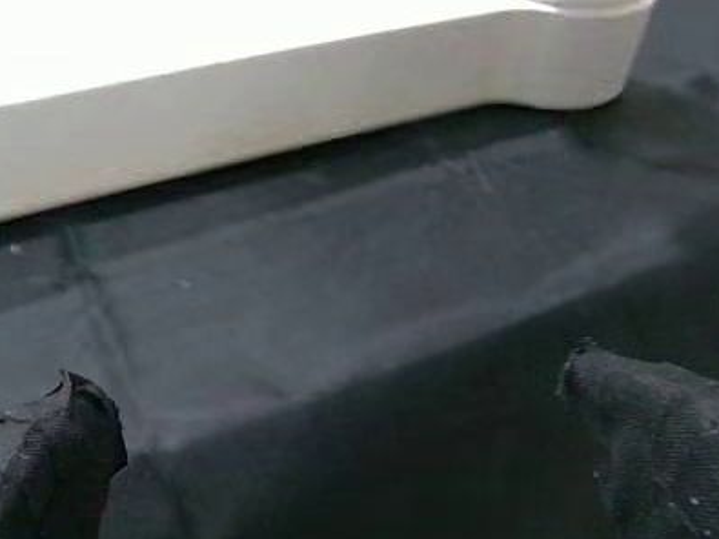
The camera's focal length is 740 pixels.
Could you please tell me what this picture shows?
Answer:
It shows part of a smooth white object with a rounded corner resting on a dark, creased surface, with two worn, dark gripper tips at the bottom edges.
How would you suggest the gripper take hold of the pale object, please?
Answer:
Approach it slowly and grip its side edge gently but firmly, so the smooth surface doesn't slip.
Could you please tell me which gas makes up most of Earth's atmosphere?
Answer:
Nitrogen
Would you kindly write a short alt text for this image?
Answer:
Close-up of a white object with a rounded corner on a dark, creased covering, with two ragged black gripper tips in the foreground.
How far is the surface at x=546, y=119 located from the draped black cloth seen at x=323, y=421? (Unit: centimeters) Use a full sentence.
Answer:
The distance separating the surface at x=546, y=119 and the draped black cloth seen at x=323, y=421 is roughly 16.6 cm.
